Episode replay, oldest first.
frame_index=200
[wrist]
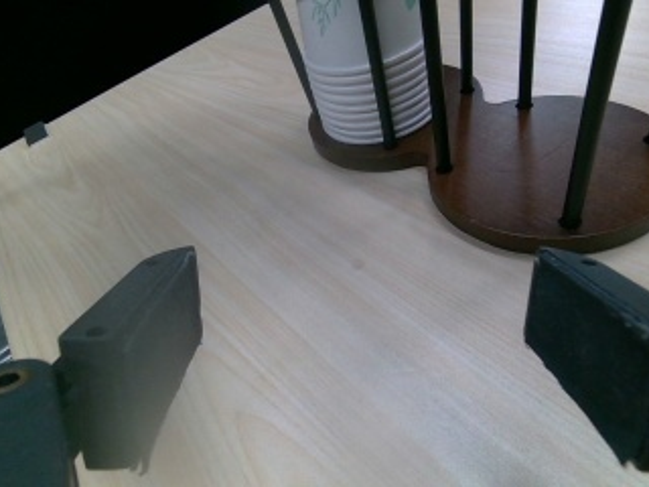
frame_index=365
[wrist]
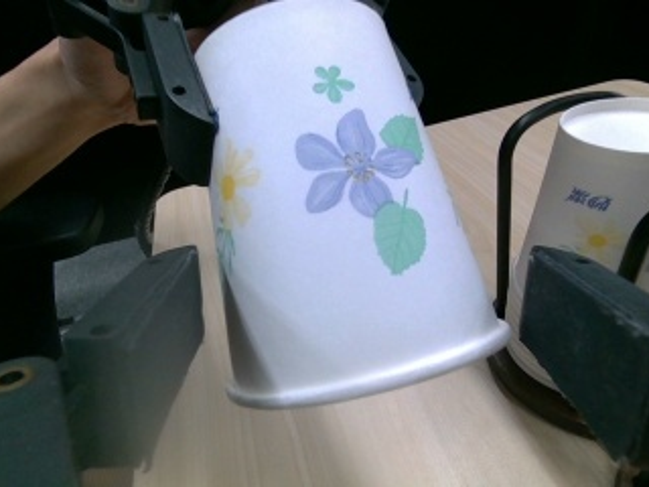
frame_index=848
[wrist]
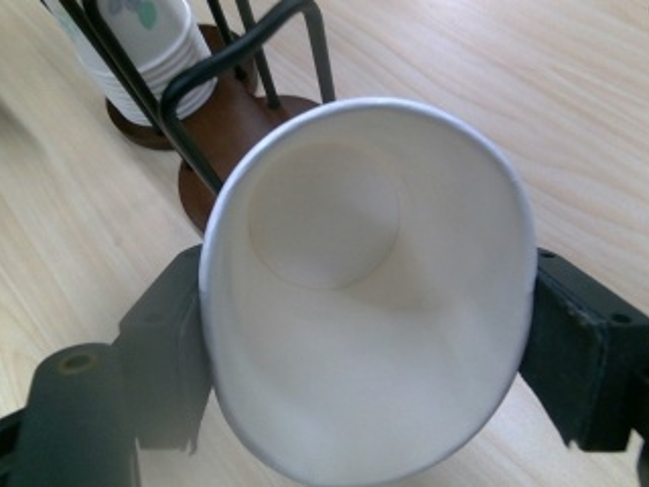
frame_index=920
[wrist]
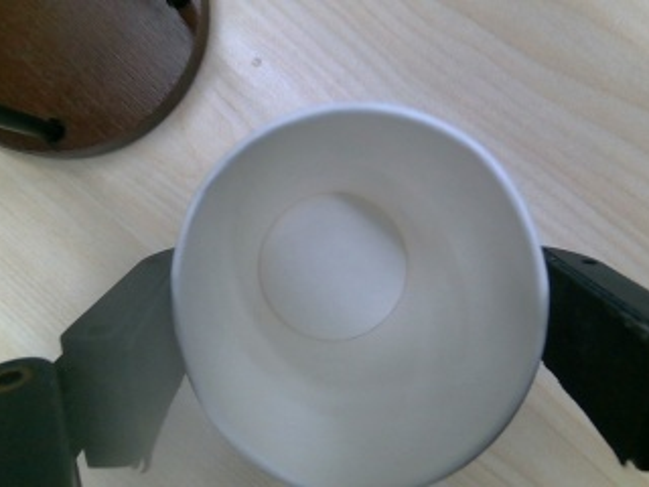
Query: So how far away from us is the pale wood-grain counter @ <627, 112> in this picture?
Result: about 6.3 inches
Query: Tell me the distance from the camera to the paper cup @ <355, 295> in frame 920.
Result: about 6.0 inches
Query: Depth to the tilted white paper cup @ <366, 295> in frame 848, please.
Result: about 5.6 inches
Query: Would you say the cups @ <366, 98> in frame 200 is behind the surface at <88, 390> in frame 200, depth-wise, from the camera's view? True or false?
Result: true
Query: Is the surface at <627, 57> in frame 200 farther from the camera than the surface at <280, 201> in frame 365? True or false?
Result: true
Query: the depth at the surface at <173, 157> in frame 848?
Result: about 11.3 inches
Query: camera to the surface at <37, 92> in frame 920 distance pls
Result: about 6.0 inches
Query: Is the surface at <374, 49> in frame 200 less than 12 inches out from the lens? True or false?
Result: true
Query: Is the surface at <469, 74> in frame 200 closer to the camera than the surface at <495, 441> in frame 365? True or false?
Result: false
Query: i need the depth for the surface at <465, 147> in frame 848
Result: about 3.2 inches
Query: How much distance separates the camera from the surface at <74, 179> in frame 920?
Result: about 6.5 inches
